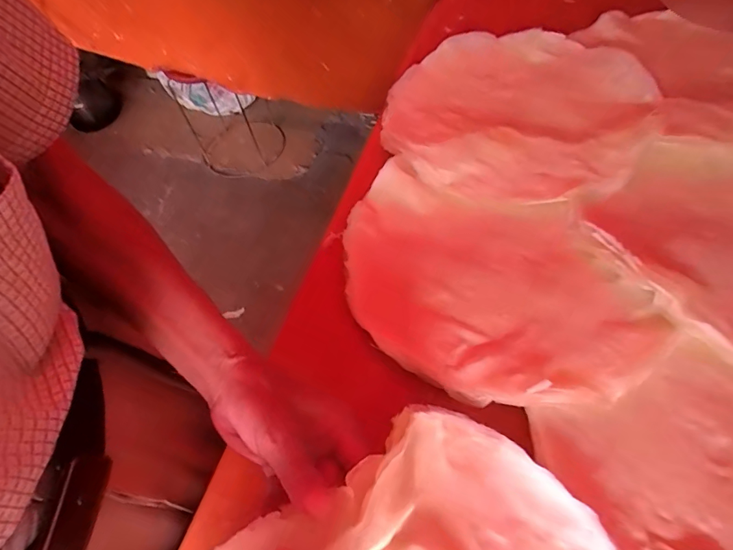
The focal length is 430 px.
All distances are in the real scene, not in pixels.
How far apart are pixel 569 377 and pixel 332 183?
1.25m

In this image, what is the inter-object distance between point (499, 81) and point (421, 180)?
22.7cm

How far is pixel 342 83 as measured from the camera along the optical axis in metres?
1.19

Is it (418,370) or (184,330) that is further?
(418,370)

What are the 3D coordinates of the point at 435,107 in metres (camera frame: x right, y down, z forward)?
(0.101, -0.244, 0.626)

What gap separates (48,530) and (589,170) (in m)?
0.59

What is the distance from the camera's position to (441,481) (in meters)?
0.35

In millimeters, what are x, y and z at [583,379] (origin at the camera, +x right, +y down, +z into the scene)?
(194, 93, 384)

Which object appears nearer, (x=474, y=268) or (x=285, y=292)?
(x=474, y=268)

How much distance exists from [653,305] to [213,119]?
5.697 feet

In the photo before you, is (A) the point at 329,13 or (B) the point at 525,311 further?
(A) the point at 329,13

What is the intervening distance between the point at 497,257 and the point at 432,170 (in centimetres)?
13.8

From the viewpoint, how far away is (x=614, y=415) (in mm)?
371

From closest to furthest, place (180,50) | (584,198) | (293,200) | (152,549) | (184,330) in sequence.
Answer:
1. (184,330)
2. (152,549)
3. (584,198)
4. (180,50)
5. (293,200)

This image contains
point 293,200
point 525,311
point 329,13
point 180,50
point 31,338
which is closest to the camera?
point 31,338

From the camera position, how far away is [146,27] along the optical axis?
125.8 cm

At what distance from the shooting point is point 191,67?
4.248ft

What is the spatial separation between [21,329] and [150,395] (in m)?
0.15

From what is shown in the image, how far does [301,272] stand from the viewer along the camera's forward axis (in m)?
1.49

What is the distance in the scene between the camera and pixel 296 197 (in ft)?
5.07

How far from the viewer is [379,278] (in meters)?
0.47

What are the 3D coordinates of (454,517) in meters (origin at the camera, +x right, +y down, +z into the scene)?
(0.070, 0.194, 0.344)

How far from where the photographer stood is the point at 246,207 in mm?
1605
